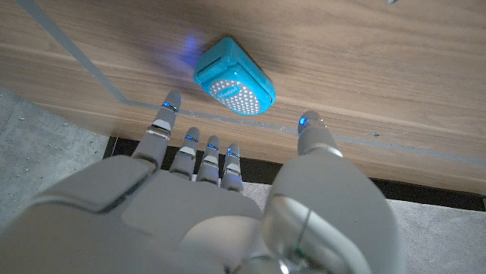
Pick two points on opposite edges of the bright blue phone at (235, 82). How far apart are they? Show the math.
Real size ≈ 8.0 cm
Opposite edges: (205, 51), (264, 111)
Size in pixels = sqrt((264 - 205)^2 + (111 - 51)^2) = 84 px
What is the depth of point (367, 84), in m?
0.174
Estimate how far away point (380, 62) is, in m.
0.148
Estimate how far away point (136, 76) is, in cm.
21.6
